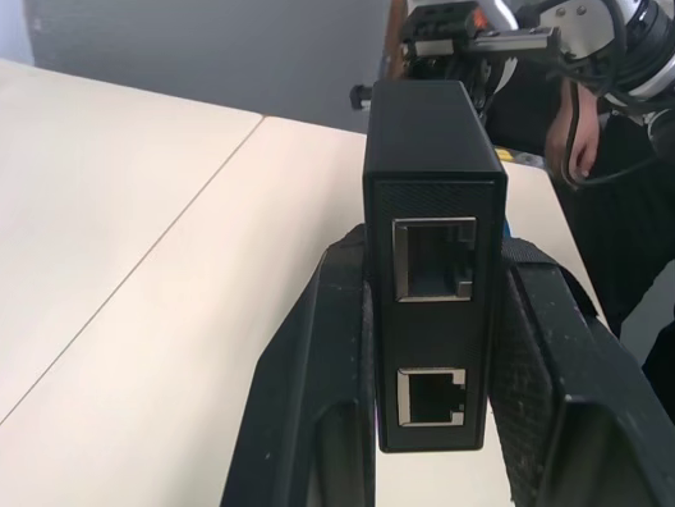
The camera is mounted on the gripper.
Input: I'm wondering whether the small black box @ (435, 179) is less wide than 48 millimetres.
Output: Yes.
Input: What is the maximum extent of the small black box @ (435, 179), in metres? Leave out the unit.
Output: 0.075
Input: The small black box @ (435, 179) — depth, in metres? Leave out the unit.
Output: 0.073
